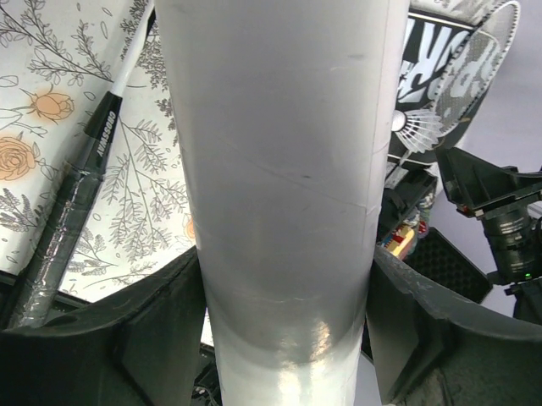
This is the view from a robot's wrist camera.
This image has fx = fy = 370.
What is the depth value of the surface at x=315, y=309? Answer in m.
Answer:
0.103 metres
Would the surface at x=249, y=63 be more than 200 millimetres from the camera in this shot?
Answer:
no
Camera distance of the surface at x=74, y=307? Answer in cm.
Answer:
30.7 centimetres
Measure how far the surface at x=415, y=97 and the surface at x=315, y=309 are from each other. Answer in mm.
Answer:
474 millimetres
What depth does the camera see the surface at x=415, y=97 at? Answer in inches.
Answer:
19.6 inches
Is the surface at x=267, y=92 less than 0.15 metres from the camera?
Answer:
yes
